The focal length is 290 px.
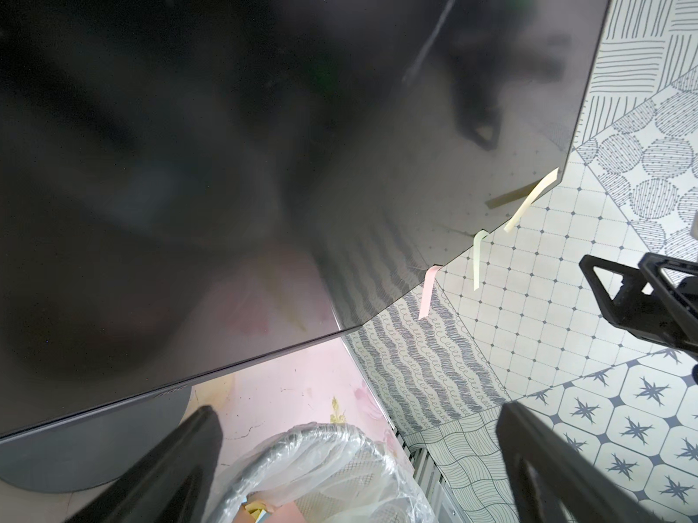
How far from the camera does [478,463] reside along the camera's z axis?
0.685m

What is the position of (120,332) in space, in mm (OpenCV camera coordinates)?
(-107, 31, 144)

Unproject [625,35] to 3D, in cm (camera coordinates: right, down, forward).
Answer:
(42.9, -32.8, 43.0)

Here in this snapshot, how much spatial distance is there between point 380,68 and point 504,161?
0.492ft

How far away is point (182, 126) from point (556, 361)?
69.9 cm

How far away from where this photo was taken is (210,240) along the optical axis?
11.8 centimetres

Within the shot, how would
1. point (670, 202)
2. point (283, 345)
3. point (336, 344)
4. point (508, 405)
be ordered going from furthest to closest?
point (336, 344) → point (670, 202) → point (283, 345) → point (508, 405)

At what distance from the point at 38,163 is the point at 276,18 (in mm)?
61

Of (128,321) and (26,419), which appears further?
(26,419)

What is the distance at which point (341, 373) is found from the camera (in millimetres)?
659

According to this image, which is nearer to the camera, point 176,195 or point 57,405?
point 176,195

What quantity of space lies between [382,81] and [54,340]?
157 mm

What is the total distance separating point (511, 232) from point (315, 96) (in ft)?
1.898

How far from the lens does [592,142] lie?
474mm

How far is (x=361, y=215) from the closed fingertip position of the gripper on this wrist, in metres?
0.099

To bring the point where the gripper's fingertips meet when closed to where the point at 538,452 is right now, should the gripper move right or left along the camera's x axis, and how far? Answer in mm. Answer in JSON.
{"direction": "right", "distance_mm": 45}

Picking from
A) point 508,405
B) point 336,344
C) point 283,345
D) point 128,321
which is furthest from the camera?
point 336,344

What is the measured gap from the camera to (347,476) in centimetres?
27.1

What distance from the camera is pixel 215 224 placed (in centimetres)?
11.1

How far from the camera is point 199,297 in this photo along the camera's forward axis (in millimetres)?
152

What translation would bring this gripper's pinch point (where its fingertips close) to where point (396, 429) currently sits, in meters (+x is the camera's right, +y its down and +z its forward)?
(0.116, 0.340, 0.634)

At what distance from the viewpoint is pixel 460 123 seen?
133 mm

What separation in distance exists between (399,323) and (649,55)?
24.62 inches

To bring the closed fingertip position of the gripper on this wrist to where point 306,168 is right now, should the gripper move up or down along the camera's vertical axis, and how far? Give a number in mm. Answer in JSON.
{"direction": "up", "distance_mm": 81}

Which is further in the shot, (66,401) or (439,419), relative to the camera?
(439,419)

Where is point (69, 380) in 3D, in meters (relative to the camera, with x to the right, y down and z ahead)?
(-0.144, 0.057, 0.159)

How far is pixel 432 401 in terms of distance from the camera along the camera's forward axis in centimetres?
71.4
